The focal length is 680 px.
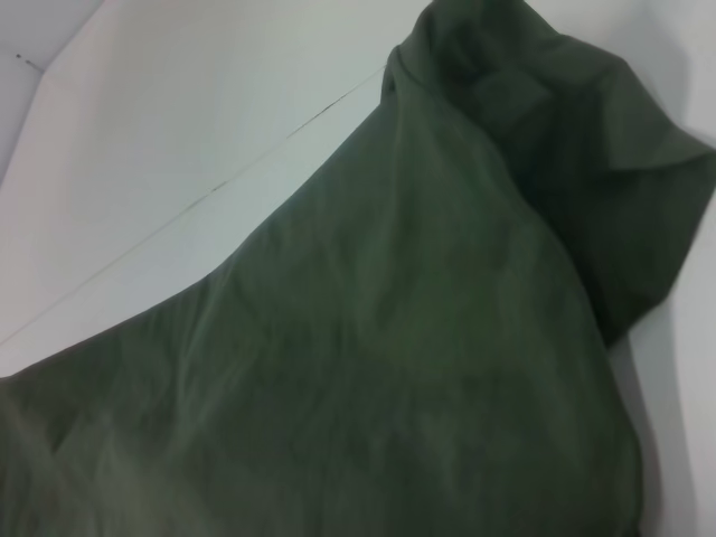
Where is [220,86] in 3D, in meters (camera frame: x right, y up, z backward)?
(-0.123, 0.158, -0.580)

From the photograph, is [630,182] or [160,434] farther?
[160,434]

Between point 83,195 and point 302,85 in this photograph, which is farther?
point 83,195

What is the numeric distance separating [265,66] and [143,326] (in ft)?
0.72

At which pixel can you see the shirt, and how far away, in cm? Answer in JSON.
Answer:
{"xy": [392, 370], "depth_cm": 29.1}

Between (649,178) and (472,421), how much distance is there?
4.23 inches

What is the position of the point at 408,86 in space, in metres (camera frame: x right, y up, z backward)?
(0.017, 0.072, -0.264)

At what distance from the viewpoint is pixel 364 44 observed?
43.8 centimetres

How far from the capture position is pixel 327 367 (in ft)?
1.07

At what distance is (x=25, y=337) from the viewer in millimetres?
665

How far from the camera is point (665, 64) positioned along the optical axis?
264mm

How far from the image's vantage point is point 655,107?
247 millimetres

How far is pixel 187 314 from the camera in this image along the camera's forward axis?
45.0 centimetres

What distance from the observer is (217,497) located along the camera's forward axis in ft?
1.13

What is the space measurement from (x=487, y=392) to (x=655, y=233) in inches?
3.19

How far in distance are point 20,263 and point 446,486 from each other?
688 mm

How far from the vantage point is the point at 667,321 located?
0.22 meters

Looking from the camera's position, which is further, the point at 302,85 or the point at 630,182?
the point at 302,85
